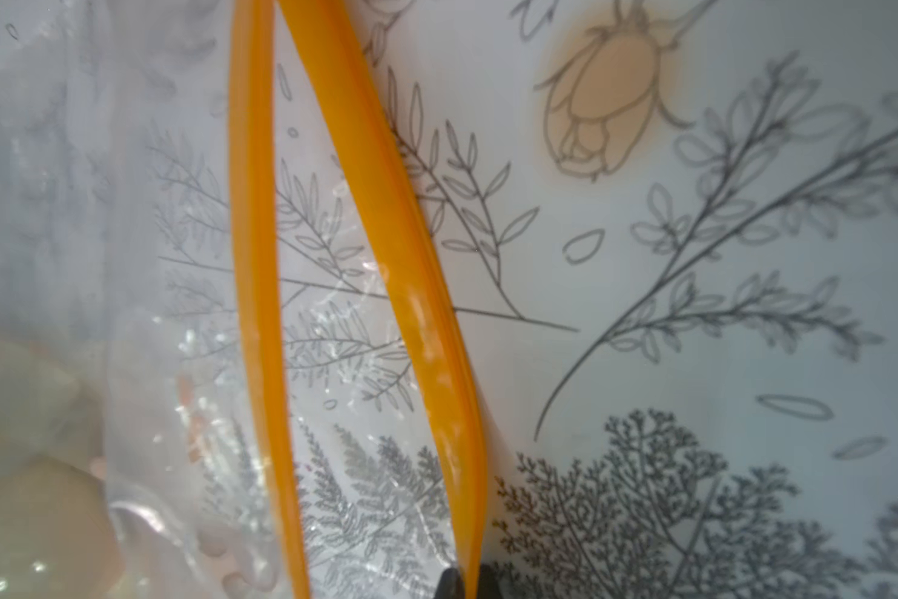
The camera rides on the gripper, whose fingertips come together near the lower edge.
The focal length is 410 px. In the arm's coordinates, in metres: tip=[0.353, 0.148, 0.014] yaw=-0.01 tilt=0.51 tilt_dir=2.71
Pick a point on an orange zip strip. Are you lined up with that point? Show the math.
Orange zip strip: at (251, 52)
Going straight down, the gripper lands at: (463, 589)
Gap right in the image ≈ -0.055 m
Gap up in the image ≈ 0.110 m
Image right, in the arm's axes = (cos(yaw), sin(yaw)) = (cos(-0.01), sin(-0.01)) = (1.000, -0.010)
Image up, in the arm's axes = (-sin(yaw), cos(yaw)) = (0.010, 1.000)
Move = gap right · image right + gap up · image up = -0.055 · (1.000, -0.010) + 0.110 · (0.010, 1.000) = (-0.054, 0.111) m
Goal = tip + move = (0.353, 0.148) + (-0.054, 0.111) = (0.299, 0.259) m
Length of the move = √((-0.054)² + 0.111²) = 0.123 m
Lined up (within 0.02 m)? 0.123 ≥ 0.02, so no
